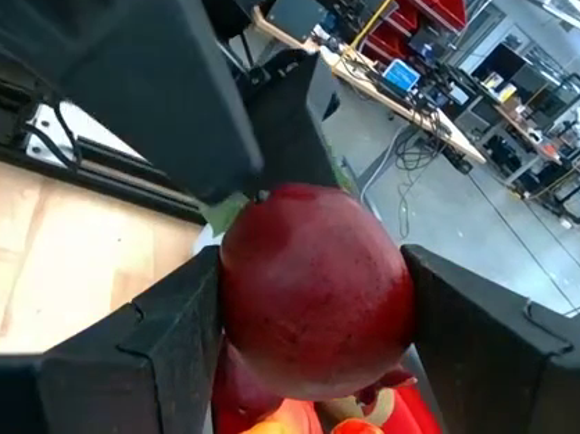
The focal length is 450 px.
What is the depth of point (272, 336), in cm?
8.6
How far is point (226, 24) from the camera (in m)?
0.154
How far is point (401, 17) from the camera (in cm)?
469.3
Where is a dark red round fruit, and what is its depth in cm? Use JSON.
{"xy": [315, 283], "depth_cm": 8.5}
